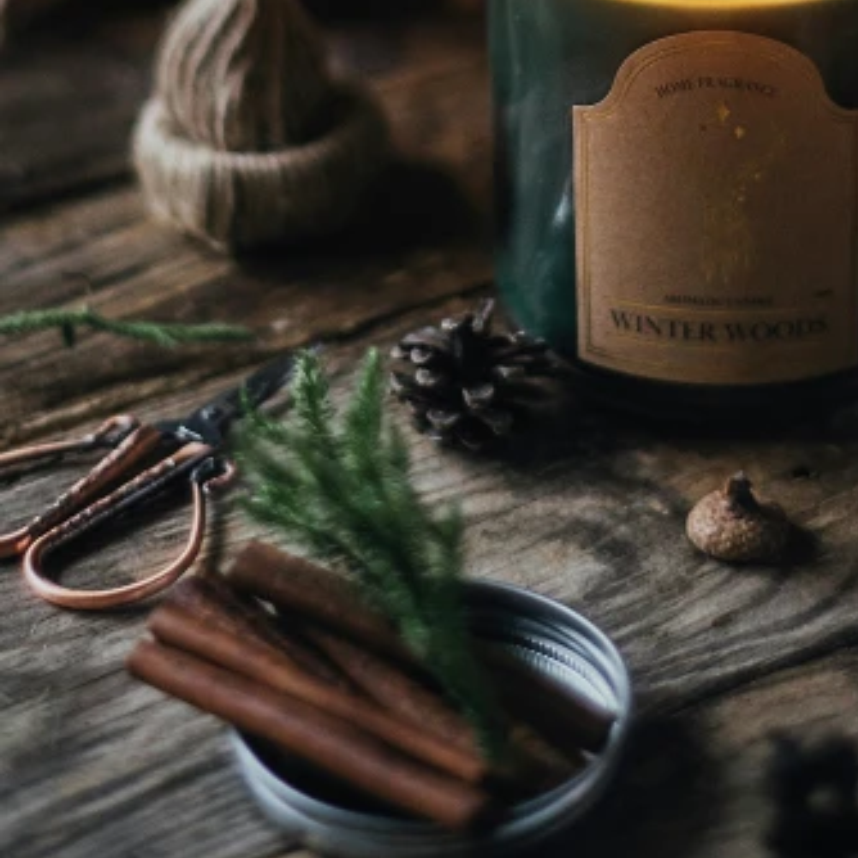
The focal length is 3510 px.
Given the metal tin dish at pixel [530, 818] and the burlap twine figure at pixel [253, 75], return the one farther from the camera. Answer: The burlap twine figure is deeper.
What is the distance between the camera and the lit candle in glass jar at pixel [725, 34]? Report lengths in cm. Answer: It's about 66.1cm away.
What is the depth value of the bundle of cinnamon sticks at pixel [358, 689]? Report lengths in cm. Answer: It's 62.8cm away.
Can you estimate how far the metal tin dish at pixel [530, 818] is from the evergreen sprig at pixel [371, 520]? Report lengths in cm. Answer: About 6.7cm.
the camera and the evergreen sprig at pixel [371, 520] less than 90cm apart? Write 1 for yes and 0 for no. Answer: 1
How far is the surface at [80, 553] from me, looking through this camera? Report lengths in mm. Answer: Close to 678mm.
